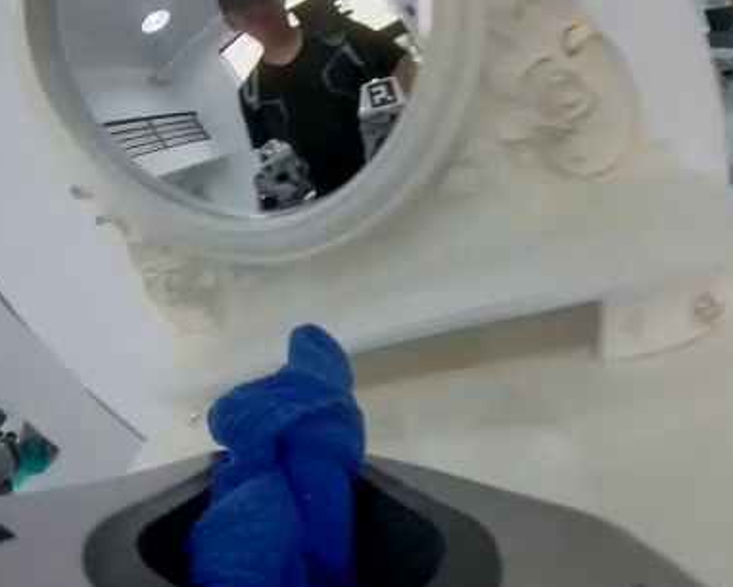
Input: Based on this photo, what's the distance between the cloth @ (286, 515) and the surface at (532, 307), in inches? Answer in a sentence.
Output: Measured point to point, the cloth @ (286, 515) and the surface at (532, 307) are 7.7 inches apart.
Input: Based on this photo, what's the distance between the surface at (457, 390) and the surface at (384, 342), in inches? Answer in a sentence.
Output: Measured point to point, the surface at (457, 390) and the surface at (384, 342) are 3.6 inches apart.
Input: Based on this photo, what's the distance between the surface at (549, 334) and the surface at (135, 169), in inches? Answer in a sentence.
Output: Measured point to point, the surface at (549, 334) and the surface at (135, 169) are 21.1 inches apart.
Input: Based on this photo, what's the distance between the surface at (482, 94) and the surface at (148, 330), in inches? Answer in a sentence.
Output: Measured point to point, the surface at (482, 94) and the surface at (148, 330) are 26.4 inches apart.
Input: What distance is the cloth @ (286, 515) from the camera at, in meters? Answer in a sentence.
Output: The cloth @ (286, 515) lies at roughly 0.059 meters from the camera.
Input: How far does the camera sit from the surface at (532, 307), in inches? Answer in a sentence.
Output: The surface at (532, 307) has a depth from the camera of 7.7 inches.
